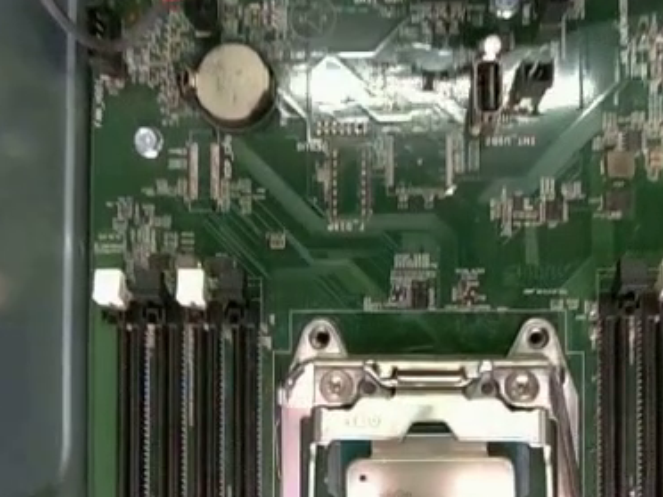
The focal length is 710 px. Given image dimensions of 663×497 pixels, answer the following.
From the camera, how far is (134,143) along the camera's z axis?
0.641ft

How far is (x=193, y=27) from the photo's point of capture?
19.7 cm

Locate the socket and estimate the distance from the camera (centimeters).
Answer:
[423,364], 17.4 centimeters

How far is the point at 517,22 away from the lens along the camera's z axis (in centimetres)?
18.8

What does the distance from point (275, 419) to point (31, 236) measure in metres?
0.07

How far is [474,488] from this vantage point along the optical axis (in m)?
0.17

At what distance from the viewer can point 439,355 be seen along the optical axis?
0.579ft

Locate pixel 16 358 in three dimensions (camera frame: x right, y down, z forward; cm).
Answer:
(-7.2, 2.5, 16.2)

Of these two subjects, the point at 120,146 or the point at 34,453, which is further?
the point at 120,146

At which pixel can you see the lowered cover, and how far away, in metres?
[378, 421], 0.172 metres

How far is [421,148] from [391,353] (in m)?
0.05

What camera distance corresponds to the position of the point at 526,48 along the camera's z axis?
0.19 metres

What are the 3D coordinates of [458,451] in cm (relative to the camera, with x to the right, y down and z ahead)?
(3.1, 5.0, 16.9)

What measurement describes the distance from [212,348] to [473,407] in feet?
0.22

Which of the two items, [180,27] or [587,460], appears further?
[180,27]

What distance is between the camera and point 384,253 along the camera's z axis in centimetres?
18.4

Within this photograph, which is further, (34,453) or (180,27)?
(180,27)

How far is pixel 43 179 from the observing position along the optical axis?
179 mm

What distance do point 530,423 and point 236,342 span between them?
0.252 feet
